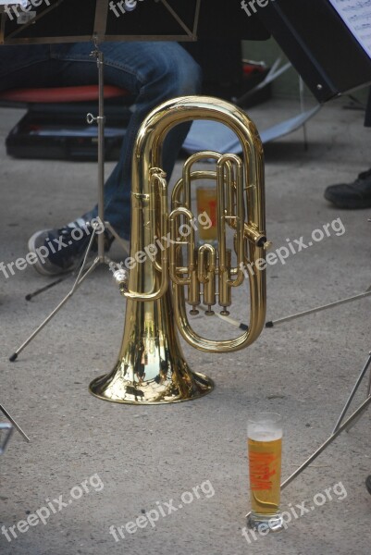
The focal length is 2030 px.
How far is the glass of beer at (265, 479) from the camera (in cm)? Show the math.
Edges: (263, 413), (265, 533)
Actual size: about 24.2 cm
Size in the image = sqrt((265 - 263)^2 + (533 - 413)^2) = 120 px
Depth = focal length * actual size / size in the image = 2030 * 24.2 / 120 = 409.4 cm
